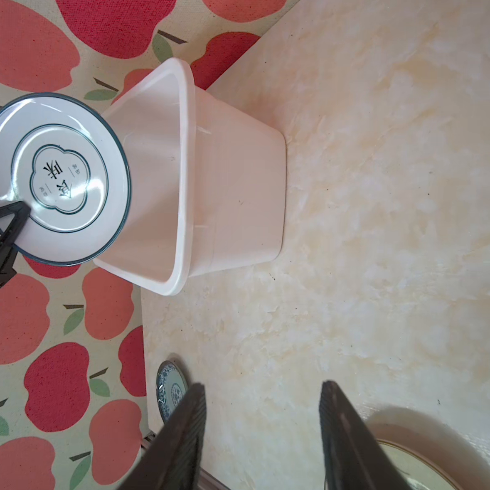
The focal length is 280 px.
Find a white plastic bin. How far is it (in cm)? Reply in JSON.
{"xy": [205, 158], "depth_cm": 28.9}
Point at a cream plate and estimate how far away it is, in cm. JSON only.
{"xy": [50, 156], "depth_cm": 31.7}
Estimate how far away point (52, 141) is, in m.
0.312
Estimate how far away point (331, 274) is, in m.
0.355
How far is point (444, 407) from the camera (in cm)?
26.7
